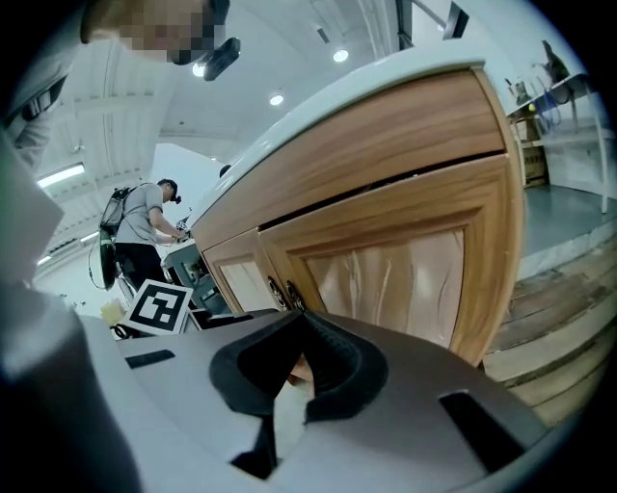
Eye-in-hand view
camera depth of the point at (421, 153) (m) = 0.079
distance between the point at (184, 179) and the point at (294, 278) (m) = 4.412
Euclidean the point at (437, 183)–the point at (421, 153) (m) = 0.025
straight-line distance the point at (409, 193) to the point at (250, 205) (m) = 0.177
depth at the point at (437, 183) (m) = 0.082
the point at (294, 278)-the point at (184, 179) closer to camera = point at (294, 278)
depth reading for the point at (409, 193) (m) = 0.095
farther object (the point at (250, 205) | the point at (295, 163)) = point at (250, 205)
